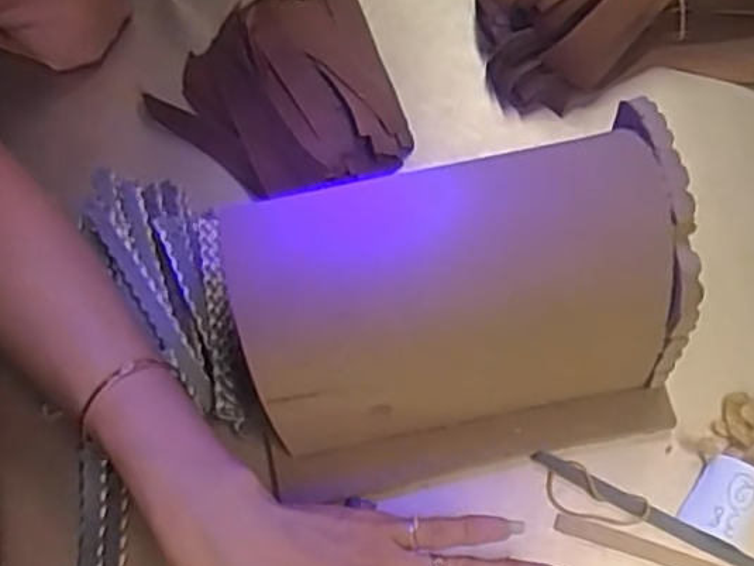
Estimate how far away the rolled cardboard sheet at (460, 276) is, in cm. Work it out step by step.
Edges: (246, 367), (695, 254)
True size ≈ 22.0 cm
Apparent size = √((695 - 246)² + (367 - 254)²) = 463 px
Focal length ≈ 800 px
Depth = focal length × true size / apparent size = 800 × 22.0 / 463 = 38.0 cm
